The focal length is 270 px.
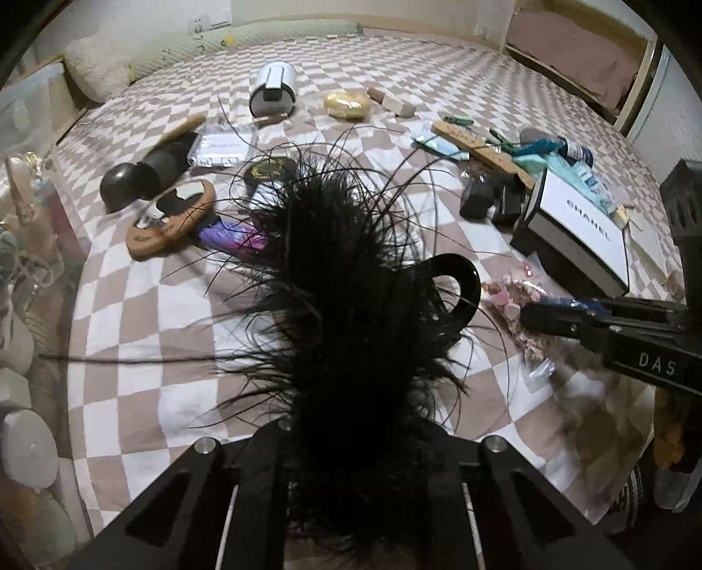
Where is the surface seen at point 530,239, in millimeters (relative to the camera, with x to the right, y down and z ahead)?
(146, -39, 185)

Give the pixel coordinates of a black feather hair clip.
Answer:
[350, 308]

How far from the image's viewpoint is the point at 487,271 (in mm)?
185

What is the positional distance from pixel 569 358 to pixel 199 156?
39.0 centimetres

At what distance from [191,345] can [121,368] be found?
0.195 feet

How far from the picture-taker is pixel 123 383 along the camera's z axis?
0.12 meters

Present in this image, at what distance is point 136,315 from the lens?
14.8cm

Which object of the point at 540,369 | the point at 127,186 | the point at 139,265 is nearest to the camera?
the point at 540,369

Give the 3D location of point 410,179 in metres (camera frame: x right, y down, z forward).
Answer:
(0.054, -0.095, 0.228)

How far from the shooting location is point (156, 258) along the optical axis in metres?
0.18

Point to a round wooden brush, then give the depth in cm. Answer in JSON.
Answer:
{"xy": [173, 224], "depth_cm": 17.9}

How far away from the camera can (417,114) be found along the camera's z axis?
330 millimetres

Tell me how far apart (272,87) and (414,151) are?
191 mm

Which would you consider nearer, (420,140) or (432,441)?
(432,441)

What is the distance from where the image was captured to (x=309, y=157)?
0.24 metres

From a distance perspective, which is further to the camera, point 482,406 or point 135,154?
point 135,154

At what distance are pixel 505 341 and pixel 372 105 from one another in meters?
0.35

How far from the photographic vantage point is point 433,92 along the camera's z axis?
1.322 ft

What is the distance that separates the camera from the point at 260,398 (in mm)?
128
